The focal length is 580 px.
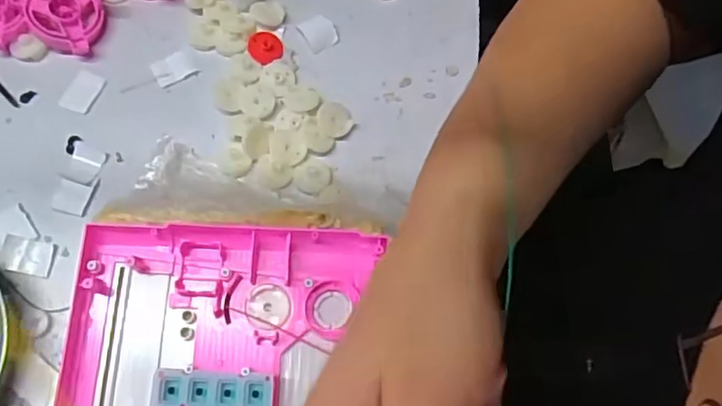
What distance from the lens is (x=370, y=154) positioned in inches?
14.70

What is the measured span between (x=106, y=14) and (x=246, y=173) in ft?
0.508

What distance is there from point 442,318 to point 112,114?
10.68 inches

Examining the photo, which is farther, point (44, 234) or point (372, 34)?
point (372, 34)

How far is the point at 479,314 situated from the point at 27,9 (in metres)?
0.344

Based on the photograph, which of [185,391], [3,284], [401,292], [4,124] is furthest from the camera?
[4,124]

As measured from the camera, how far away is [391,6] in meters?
0.412

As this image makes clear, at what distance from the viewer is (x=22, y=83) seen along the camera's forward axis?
0.367m

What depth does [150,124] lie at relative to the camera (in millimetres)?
366

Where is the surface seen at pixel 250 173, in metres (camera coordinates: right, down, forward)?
(-0.070, -0.018, 0.360)

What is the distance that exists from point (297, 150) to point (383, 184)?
58 millimetres

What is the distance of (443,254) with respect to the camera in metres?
0.210

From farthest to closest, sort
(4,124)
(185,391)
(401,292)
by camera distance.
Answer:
(4,124), (185,391), (401,292)

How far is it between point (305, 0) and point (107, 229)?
0.696 ft

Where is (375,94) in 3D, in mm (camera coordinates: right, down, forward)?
(9, -73, 386)

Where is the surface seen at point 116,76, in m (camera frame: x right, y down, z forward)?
(-0.163, -0.084, 0.374)

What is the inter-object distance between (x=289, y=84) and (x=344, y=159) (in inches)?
2.52

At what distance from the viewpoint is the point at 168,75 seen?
378mm

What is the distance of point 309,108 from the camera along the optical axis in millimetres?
380

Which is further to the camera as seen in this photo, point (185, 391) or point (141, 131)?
point (141, 131)

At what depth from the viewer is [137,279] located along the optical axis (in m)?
0.304

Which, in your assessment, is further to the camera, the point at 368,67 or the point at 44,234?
the point at 368,67

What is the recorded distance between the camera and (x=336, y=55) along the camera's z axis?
0.395 metres
